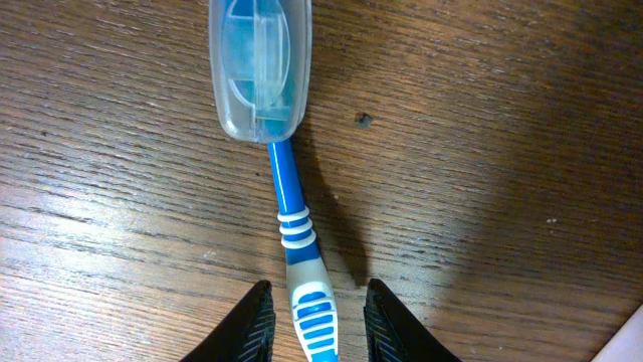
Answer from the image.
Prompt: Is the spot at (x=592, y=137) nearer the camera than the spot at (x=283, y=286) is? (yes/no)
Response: yes

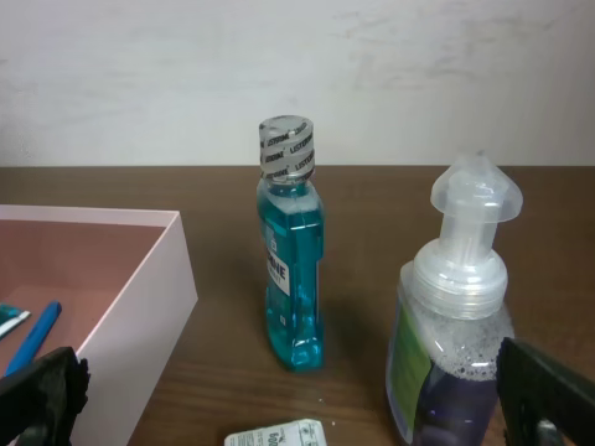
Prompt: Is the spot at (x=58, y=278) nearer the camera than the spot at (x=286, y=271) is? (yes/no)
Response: no

